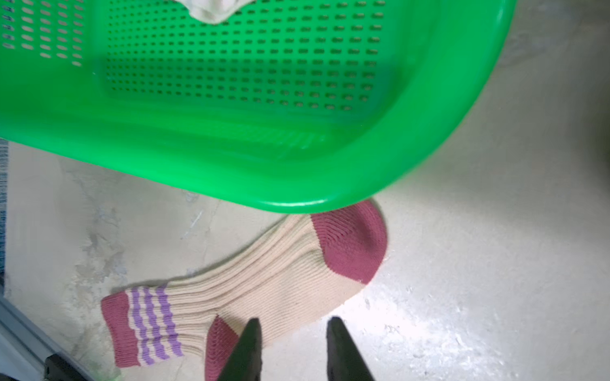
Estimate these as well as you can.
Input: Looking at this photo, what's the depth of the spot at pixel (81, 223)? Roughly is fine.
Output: 32cm
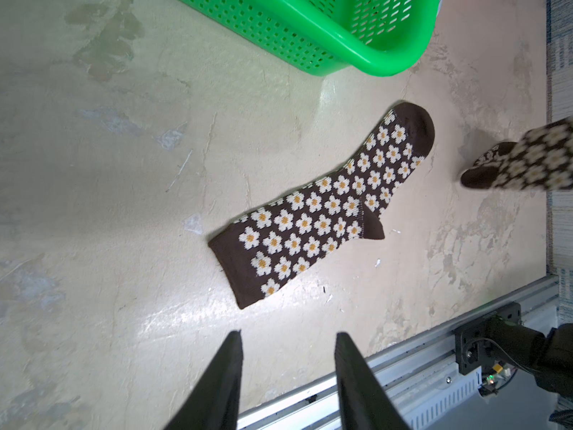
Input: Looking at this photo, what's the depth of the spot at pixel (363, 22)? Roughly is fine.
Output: 24cm
